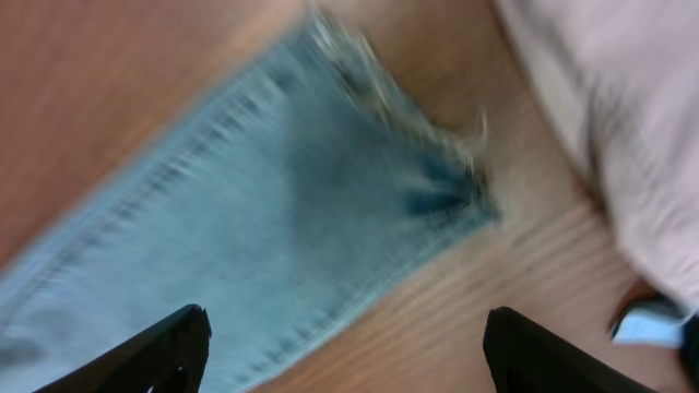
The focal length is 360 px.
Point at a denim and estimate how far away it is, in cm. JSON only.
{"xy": [304, 191], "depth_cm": 19.0}
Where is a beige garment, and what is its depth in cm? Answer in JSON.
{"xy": [607, 50], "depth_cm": 12.2}
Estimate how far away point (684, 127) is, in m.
0.125
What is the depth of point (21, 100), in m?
0.182
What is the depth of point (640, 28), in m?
0.116
